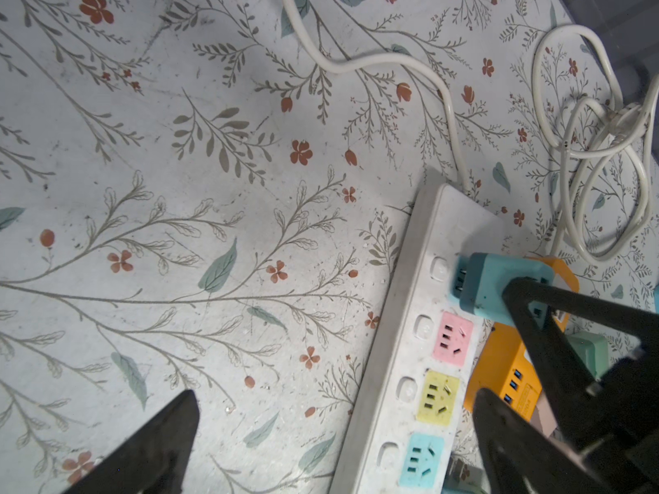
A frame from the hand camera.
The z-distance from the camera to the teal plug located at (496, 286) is 18 cm.
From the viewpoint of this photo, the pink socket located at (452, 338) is 21 cm away.
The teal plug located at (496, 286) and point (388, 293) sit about 7 cm from each other.
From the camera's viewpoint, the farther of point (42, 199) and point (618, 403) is point (42, 199).
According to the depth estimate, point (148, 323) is 16 cm from the camera.
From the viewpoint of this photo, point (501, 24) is 27 cm away.
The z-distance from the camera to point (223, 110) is 18 cm.
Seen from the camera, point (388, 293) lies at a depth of 22 cm.
